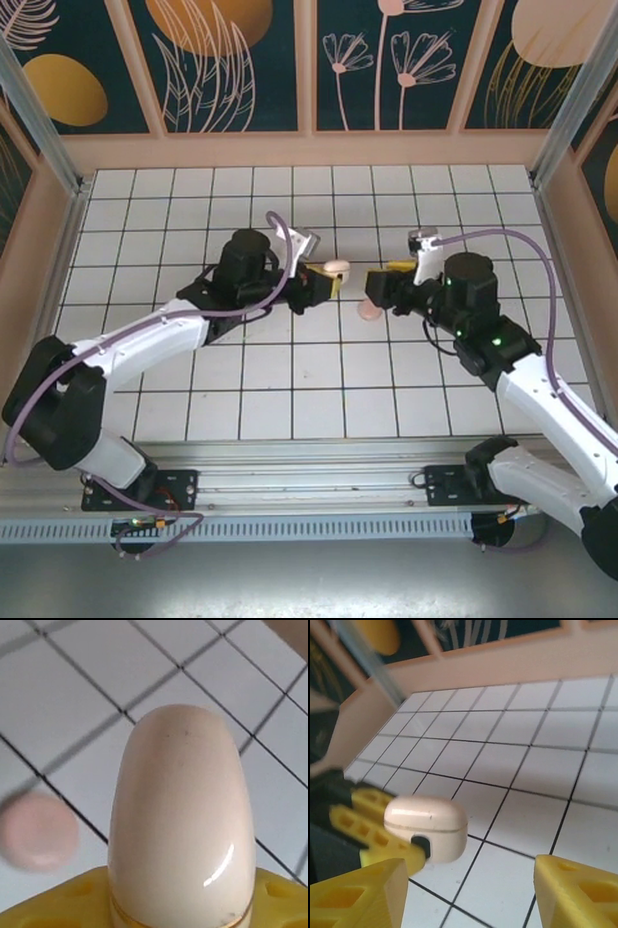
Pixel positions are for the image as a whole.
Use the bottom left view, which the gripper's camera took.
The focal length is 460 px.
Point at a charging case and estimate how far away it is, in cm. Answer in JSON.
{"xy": [181, 809], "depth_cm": 6.4}
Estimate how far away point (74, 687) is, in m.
0.38
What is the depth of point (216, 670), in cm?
49.1
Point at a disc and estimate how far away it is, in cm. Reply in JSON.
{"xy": [36, 829], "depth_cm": 27.8}
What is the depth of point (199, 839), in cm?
6.2
